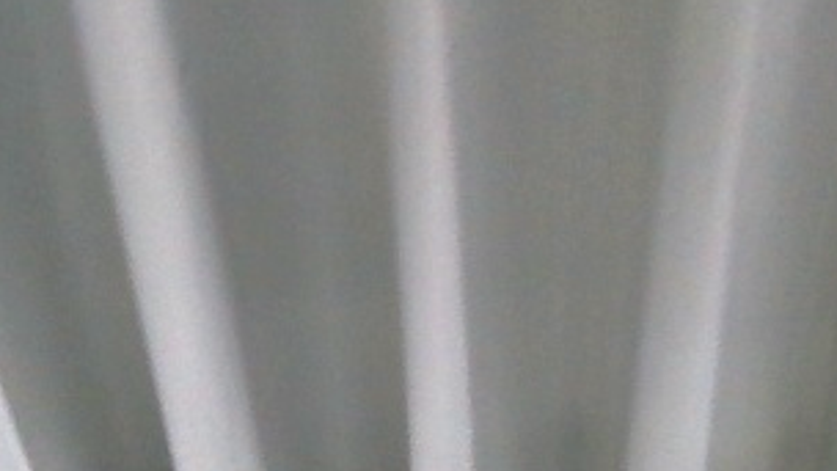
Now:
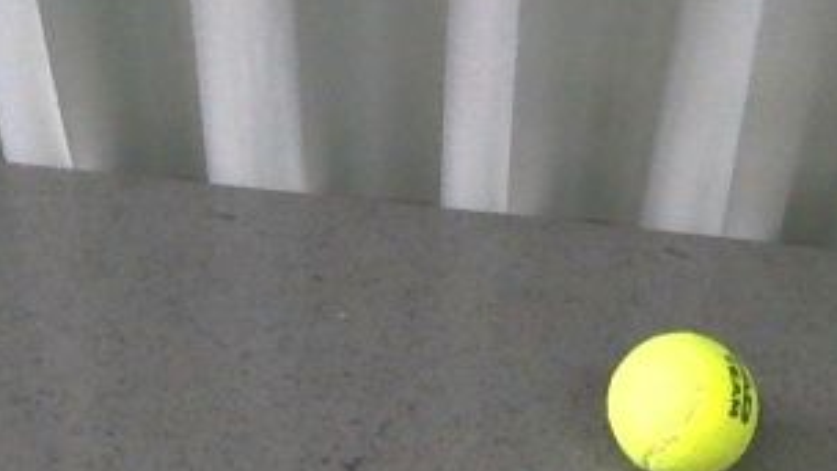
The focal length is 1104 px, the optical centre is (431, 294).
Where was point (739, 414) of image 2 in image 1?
out of view
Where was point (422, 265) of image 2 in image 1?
out of view
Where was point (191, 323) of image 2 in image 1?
out of view
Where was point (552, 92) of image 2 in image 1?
[511, 462]
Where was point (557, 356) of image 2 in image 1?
out of view
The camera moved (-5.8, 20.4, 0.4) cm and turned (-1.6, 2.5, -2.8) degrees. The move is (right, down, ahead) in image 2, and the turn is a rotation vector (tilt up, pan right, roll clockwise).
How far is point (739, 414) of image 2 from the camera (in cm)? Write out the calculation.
Same point in image 1: out of view, so can't triangulate
Depth ≈ 47.6 cm
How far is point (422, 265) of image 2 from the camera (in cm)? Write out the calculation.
Same point in image 1: out of view, so can't triangulate
Depth ≈ 65.0 cm
